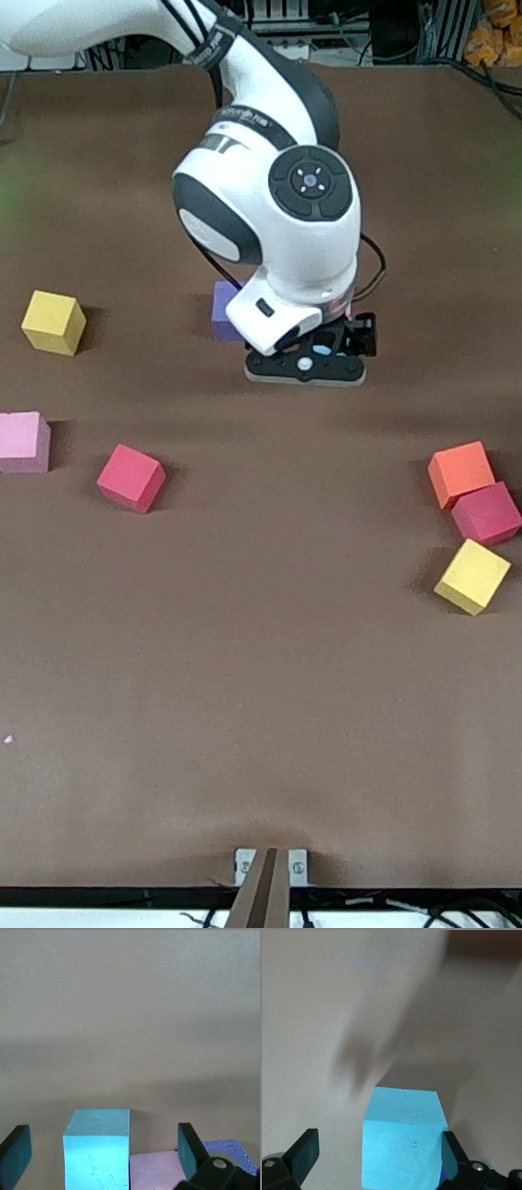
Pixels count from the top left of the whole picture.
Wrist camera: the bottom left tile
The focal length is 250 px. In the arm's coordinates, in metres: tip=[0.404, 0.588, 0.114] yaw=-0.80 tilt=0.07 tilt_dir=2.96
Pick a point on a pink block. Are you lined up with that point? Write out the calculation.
Pink block: pixel (153, 1170)
Going straight down, the gripper lands at: (117, 1072)
Offset right in the picture ≈ 0.040 m
Offset up in the picture ≈ -0.098 m
Picture right, in the arm's axes = (cos(yaw), sin(yaw)) = (cos(-0.80), sin(-0.80)) = (0.697, -0.717)
Picture up, in the arm's axes = (-sin(yaw), cos(yaw)) = (0.717, 0.697)
Move = offset right · picture right + offset up · picture up = 0.040 · (0.697, -0.717) + (-0.098) · (0.717, 0.697) = (-0.042, -0.097) m
Target = tip + move = (0.404, 0.588) + (-0.042, -0.097) = (0.362, 0.491) m
Distance to move = √((-0.042)² + (-0.097)²) = 0.106 m
Lined up (within 0.02 m)? 0.106 ≥ 0.02, so no
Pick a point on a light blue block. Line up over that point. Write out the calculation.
Light blue block: pixel (95, 1146)
Going straight down, the gripper lands at: (117, 1072)
Offset right in the picture ≈ -0.016 m
Offset up in the picture ≈ -0.053 m
Picture right, in the arm's axes = (cos(yaw), sin(yaw)) = (cos(-0.80), sin(-0.80)) = (0.697, -0.717)
Picture up, in the arm's axes = (-sin(yaw), cos(yaw)) = (0.717, 0.697)
Move = offset right · picture right + offset up · picture up = -0.016 · (0.697, -0.717) + (-0.053) · (0.717, 0.697) = (-0.049, -0.025) m
Target = tip + move = (0.404, 0.588) + (-0.049, -0.025) = (0.355, 0.563) m
Distance to move = √((-0.049)² + (-0.025)²) = 0.055 m
Lined up before moving (within 0.02 m)? 0.055 ≥ 0.02, so no
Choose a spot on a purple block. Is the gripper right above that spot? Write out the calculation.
Purple block: pixel (228, 1150)
Going straight down, the gripper lands at: (117, 1072)
Offset right in the picture ≈ 0.123 m
Offset up in the picture ≈ -0.084 m
Picture right, in the arm's axes = (cos(yaw), sin(yaw)) = (cos(-0.80), sin(-0.80)) = (0.697, -0.717)
Picture up, in the arm's axes = (-sin(yaw), cos(yaw)) = (0.717, 0.697)
Move = offset right · picture right + offset up · picture up = 0.123 · (0.697, -0.717) + (-0.084) · (0.717, 0.697) = (0.026, -0.147) m
Target = tip + move = (0.404, 0.588) + (0.026, -0.147) = (0.430, 0.441) m
Distance to move = √(0.026² + (-0.147)²) = 0.149 m
Lined up (within 0.02 m)? 0.149 ≥ 0.02, so no
